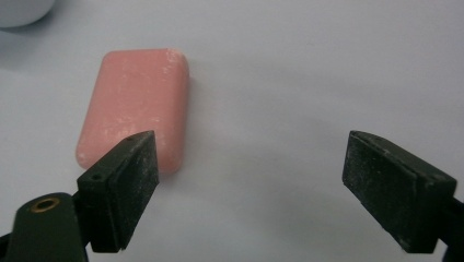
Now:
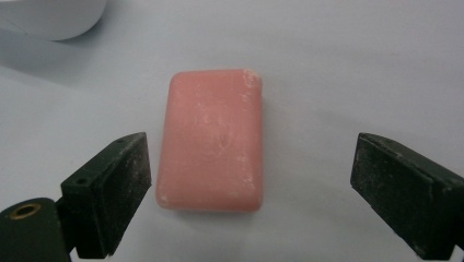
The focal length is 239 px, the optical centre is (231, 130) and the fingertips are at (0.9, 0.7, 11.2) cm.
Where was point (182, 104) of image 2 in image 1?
[109, 76]
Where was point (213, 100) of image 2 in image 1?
[137, 73]
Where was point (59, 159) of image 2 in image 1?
out of view
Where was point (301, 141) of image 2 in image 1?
[225, 115]
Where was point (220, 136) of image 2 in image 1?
[139, 101]
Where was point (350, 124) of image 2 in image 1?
[271, 100]
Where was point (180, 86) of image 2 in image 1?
[109, 62]
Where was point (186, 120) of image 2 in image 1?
[111, 89]
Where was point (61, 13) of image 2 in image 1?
out of view
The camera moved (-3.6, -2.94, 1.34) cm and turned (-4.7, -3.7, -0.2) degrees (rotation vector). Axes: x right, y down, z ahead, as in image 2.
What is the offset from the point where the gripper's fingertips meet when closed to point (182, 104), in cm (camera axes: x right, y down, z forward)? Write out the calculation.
Match in image 1: (109, 76)
Lens distortion: small
Without the rotation = (109, 76) rotated by (4.7, 3.7, 0.2) degrees = (126, 57)
Disparity in x = 126 - 182 = -56 px
Pixels from centre = 126 - 231 = -105 px
Depth = (focal length · move right - pixels from centre · move ahead) / disparity = (239 · (-3.6) - (-105) · 1.34) / (-56) = (-860.4 - (-140.7)) / (-56) = -719.7 / (-56) = 12.9 cm
Right of the camera = (x - centre x) · depth / focal length = (182 - 231) · 12.9 / 239 = -2.6 cm
Down from the camera = (y - centre y) · depth / focal length = (104 - 130) · 12.9 / 239 = -1.4 cm
From the fingertips = (right, down, depth) - fingertips = (-2.6, -1.4, 12.9) - (0.9, 0.7, 11.2) = (-3.5, -2.1, 1.7) cm
Between the fingers? no
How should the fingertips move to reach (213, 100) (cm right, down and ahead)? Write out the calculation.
Match in image 1: (137, 73)
Lens distortion: small
Without the rotation = (137, 73) rotated by (4.7, 3.7, 0.2) degrees = (153, 53)
Disparity in x = 153 - 213 = -60 px
Pixels from centre = 153 - 231 = -78 px
Depth = (focal length · move right - pixels from centre · move ahead) / disparity = (239 · (-3.6) - (-78) · 1.34) / (-60) = (-860.4 - (-104.52)) / (-60) = -755.88 / (-60) = 12.6 cm
Right of the camera = (x - centre x) · depth / focal length = (213 - 231) · 12.6 / 239 = -0.9 cm
Down from the camera = (y - centre y) · depth / focal length = (100 - 130) · 12.6 / 239 = -1.6 cm
From the fingertips = (right, down, depth) - fingertips = (-0.9, -1.6, 12.6) - (0.9, 0.7, 11.2) = (-1.8, -2.3, 1.4) cm
Between the fingers? no
